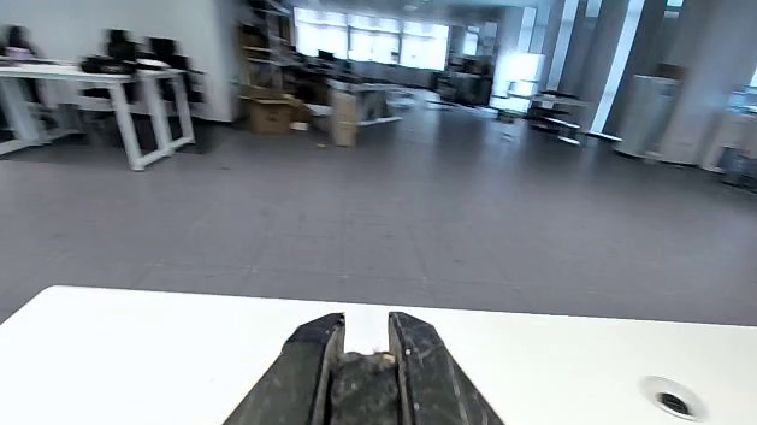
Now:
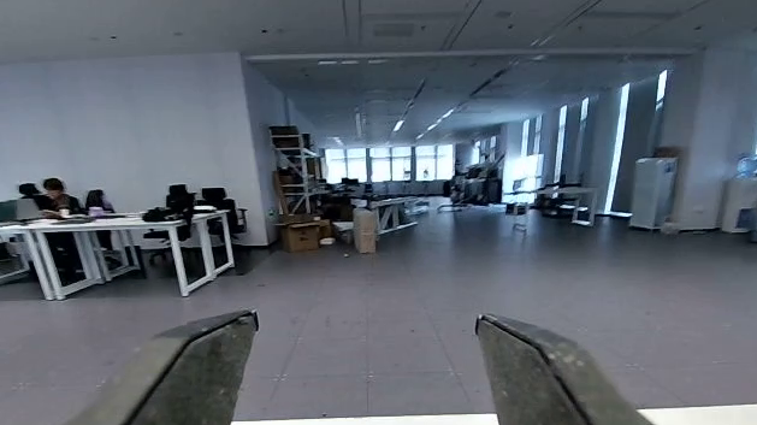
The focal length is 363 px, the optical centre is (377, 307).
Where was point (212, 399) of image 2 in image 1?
on the gripper
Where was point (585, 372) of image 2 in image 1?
on the gripper
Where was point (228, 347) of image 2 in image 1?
on the gripper
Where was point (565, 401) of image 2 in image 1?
on the gripper
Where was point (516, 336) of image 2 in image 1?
on the gripper
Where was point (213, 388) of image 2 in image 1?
on the gripper
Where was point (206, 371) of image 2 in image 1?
on the gripper
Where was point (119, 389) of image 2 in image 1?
on the gripper
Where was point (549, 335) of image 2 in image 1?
on the gripper
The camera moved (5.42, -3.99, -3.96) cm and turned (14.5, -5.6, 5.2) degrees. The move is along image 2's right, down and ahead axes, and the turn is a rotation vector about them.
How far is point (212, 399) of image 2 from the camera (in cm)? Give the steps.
In image 1: it moves with the camera, so can't triangulate
Estimated depth: about 7.8 cm
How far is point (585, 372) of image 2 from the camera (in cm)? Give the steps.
In image 1: it moves with the camera, so can't triangulate
Estimated depth: about 6.1 cm
